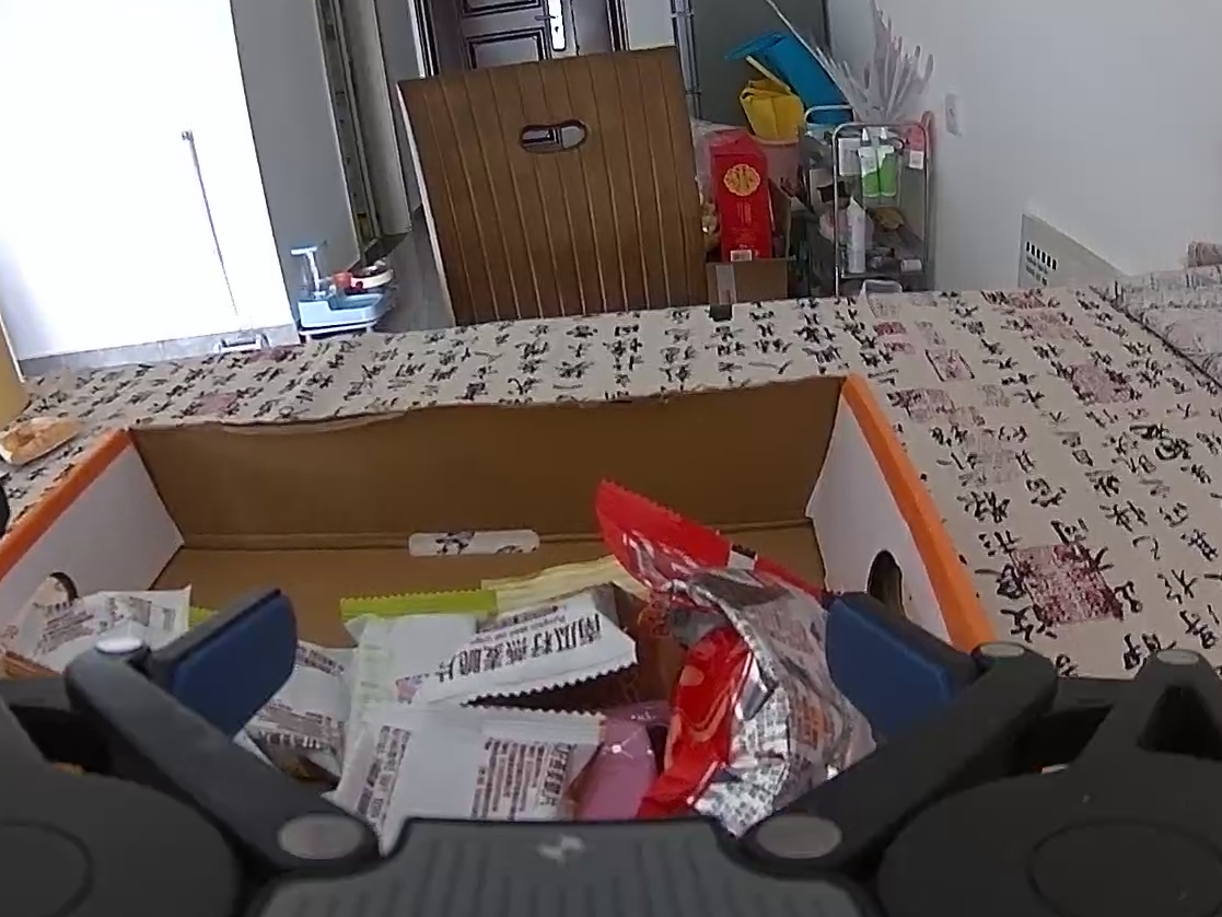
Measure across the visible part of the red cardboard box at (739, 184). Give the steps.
Actual span: about 29.8 cm
Edges: (734, 130), (748, 259)
Span in pixels = sqrt((748 - 734)^2 + (259 - 130)^2) = 130 px
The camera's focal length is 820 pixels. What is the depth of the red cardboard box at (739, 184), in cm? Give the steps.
Distance from the camera = focal length * actual span / span in pixels = 820 * 29.8 / 130 = 188.0 cm
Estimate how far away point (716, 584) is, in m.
0.206
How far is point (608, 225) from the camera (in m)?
1.094
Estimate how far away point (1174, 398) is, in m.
0.373
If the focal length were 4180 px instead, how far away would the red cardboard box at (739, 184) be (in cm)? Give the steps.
Distance from the camera = focal length * actual span / span in pixels = 4180 * 29.8 / 130 = 958.2 cm
